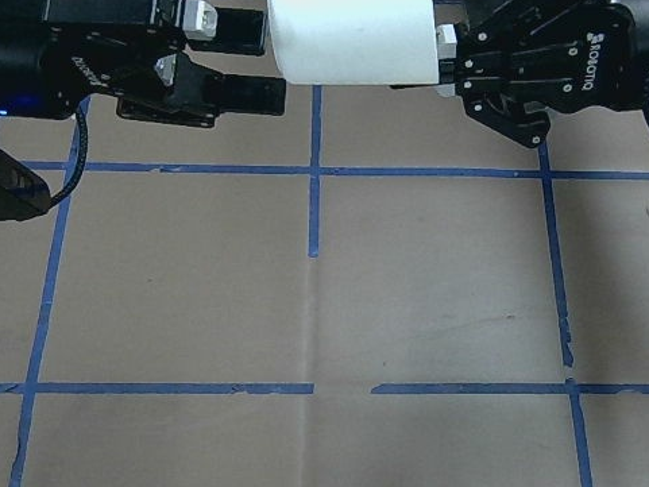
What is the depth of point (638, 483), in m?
0.825
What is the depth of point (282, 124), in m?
0.994
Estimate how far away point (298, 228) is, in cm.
93.7
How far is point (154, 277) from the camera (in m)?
0.901
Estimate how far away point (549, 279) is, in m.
0.912
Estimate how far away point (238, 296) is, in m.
0.896
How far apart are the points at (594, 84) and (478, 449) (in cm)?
39.5
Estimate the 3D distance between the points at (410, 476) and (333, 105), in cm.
40.9
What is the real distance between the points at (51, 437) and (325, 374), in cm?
24.5
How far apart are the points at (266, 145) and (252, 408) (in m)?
0.291
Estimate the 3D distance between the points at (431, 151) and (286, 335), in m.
0.257
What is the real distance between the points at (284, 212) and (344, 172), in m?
0.078
